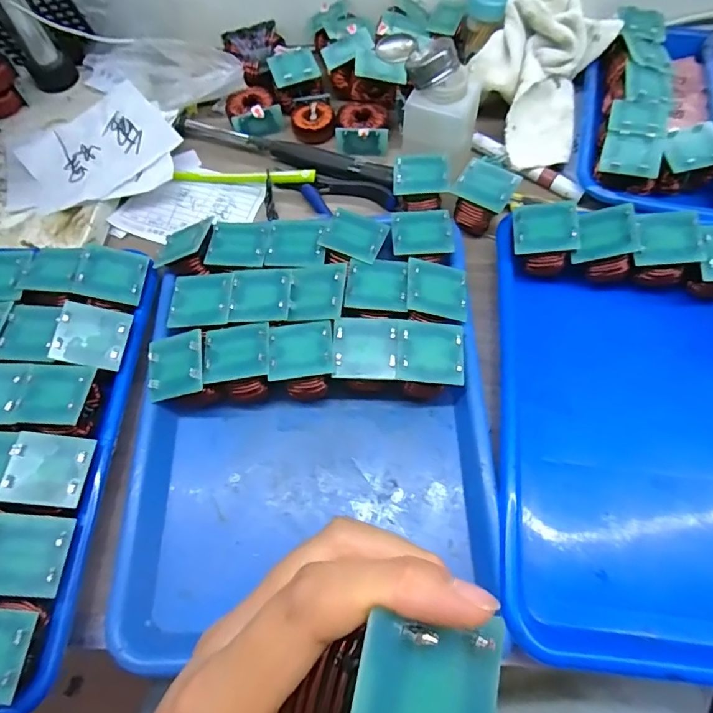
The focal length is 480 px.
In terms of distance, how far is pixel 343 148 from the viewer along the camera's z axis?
0.47 metres

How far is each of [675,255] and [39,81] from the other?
62.7 centimetres

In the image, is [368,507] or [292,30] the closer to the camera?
[368,507]

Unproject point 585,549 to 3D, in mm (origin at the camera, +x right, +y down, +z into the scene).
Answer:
(149, 125, 312)

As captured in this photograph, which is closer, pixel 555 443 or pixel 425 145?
pixel 555 443

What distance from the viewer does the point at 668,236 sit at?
0.36 metres

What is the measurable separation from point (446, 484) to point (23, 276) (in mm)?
364

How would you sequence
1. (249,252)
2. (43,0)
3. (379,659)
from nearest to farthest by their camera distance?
(379,659) → (249,252) → (43,0)

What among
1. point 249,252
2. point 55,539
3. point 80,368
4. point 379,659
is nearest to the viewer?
point 379,659

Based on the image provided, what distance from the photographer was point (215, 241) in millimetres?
389

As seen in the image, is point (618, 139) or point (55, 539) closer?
point (55, 539)

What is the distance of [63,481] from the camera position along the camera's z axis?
31.2 cm

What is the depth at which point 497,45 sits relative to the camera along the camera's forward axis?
1.488ft

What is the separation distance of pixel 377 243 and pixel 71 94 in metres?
0.39

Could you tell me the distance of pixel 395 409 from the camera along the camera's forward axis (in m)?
0.36

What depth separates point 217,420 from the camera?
0.37 metres

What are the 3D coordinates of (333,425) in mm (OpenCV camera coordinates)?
(-17, 52, 363)

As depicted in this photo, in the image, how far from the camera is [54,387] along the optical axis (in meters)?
0.34

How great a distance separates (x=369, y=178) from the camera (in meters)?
0.46

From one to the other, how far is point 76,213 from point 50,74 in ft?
0.61

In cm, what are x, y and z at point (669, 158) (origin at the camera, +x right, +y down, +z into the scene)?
(26.5, -16.8, 40.6)

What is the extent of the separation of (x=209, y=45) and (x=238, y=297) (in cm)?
33.9

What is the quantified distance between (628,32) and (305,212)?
0.36 meters
